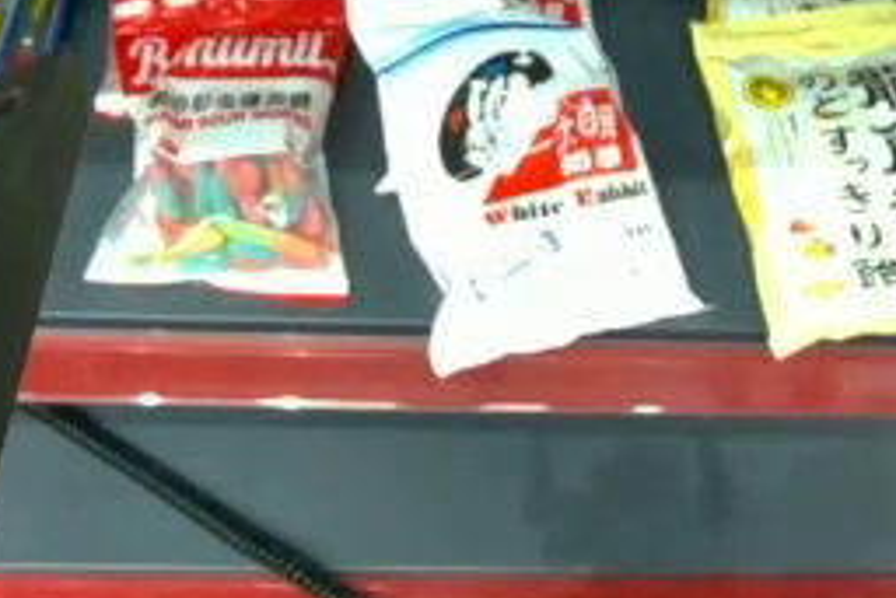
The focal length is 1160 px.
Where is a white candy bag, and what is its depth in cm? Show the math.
Position in the image: (516, 162)
Opposite edges: (391, 173), (622, 115)
Size in pixels = sqrt((622 - 391)^2 + (173 - 115)^2) = 238 px
Actual size: about 11.6 cm
Distance = focal length * actual size / size in pixels = 1160 * 11.6 / 238 = 56.5 cm
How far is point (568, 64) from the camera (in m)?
0.562
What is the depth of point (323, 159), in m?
0.600
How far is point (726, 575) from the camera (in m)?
0.855
